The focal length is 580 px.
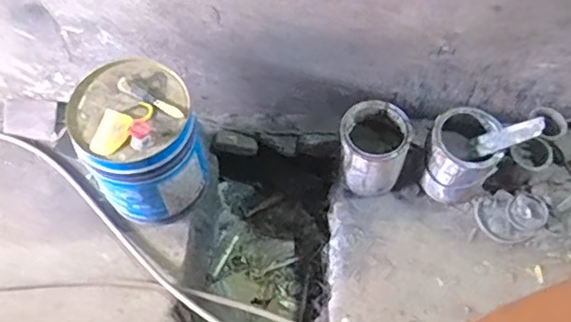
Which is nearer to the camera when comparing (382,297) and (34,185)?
(382,297)

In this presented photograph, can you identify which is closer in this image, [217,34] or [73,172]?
[217,34]

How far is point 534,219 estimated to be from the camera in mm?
1506

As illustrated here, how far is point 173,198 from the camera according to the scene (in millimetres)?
1371

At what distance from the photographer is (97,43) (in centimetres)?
144.3

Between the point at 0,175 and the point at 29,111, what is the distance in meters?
0.200

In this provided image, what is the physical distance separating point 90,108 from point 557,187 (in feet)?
3.988

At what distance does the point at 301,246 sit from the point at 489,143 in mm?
640

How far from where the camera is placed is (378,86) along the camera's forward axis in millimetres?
1546

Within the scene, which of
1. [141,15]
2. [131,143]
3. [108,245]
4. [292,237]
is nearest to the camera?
[131,143]

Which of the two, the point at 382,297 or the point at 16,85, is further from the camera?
the point at 16,85

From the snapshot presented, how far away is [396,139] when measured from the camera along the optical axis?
1.553 metres

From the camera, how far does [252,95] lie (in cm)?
159.9

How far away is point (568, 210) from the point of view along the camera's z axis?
1543 mm

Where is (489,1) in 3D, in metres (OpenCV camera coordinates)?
(0.445, -0.348, 1.255)

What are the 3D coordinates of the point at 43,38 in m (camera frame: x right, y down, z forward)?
(-0.606, -0.306, 1.441)

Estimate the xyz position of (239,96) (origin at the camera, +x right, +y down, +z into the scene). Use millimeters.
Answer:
(-128, -180, 1606)

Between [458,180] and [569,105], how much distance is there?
1.439ft

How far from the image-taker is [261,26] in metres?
1.345

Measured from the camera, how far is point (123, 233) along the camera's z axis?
59.40 inches

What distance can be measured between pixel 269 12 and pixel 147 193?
1.644 ft

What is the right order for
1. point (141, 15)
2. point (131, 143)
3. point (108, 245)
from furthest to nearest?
point (108, 245) → point (141, 15) → point (131, 143)

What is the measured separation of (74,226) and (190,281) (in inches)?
13.80
